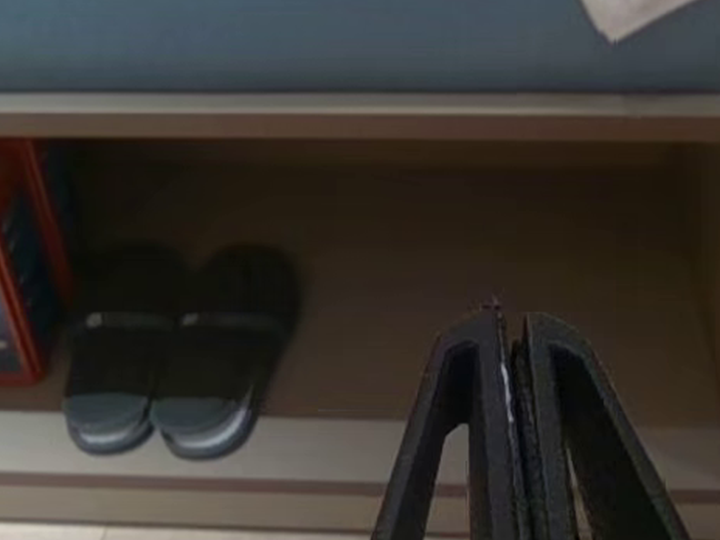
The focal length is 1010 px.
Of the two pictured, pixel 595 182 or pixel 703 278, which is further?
pixel 595 182

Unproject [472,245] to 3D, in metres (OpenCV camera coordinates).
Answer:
(0.124, -0.025, 1.096)

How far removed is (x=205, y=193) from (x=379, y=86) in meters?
0.572

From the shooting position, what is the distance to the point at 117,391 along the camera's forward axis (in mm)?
922

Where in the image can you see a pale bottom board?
[387, 452]

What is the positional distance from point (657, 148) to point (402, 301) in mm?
369

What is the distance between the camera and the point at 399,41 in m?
0.644

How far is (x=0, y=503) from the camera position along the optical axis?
0.924 metres

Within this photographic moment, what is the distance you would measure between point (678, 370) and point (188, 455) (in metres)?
0.458

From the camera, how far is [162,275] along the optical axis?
41.19 inches

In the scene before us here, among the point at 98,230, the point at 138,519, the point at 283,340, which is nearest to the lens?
the point at 138,519

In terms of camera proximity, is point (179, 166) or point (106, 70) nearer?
point (106, 70)

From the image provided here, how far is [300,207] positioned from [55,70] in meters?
0.511

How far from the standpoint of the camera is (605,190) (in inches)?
45.31

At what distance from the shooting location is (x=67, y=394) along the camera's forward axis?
92.5cm

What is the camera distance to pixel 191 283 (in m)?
1.039

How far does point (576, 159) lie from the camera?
1192 millimetres

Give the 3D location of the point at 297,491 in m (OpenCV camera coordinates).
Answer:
(-0.053, 0.193, 0.875)
